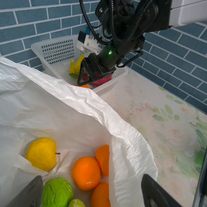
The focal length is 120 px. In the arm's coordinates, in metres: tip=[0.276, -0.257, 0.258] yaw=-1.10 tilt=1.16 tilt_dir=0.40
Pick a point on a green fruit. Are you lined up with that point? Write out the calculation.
Green fruit: at (57, 192)
Going straight down, the gripper lands at: (77, 201)
Error right in the picture ~ -0.040 m
Error up in the picture ~ 0.014 m
Picture right, in the arm's axes = (cos(yaw), sin(yaw)) = (cos(-1.10), sin(-1.10)) = (0.454, -0.891)
Picture up, in the arm's axes = (-sin(yaw), cos(yaw)) = (0.891, 0.454)
Move = error right * picture right + error up * picture up = -0.040 * (0.454, -0.891) + 0.014 * (0.891, 0.454) = (-0.006, 0.042) m
Goal = tip + move = (0.276, -0.257) + (-0.006, 0.042) = (0.270, -0.215) m
Length of the move = sqrt((-0.006)**2 + 0.042**2) = 0.042 m
Lined up (within 0.02 m)? 0.042 >= 0.02, so no
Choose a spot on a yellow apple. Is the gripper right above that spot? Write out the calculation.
Yellow apple: at (41, 154)
Going straight down, the gripper lands at: (77, 201)
Error right in the picture ~ -0.092 m
Error up in the picture ~ 0.087 m
Picture right, in the arm's axes = (cos(yaw), sin(yaw)) = (cos(-1.10), sin(-1.10)) = (0.454, -0.891)
Picture up, in the arm's axes = (-sin(yaw), cos(yaw)) = (0.891, 0.454)
Move = error right * picture right + error up * picture up = -0.092 * (0.454, -0.891) + 0.087 * (0.891, 0.454) = (0.036, 0.121) m
Goal = tip + move = (0.276, -0.257) + (0.036, 0.121) = (0.312, -0.136) m
Length of the move = sqrt(0.036**2 + 0.121**2) = 0.126 m
Lined up (within 0.02 m)? 0.126 >= 0.02, so no
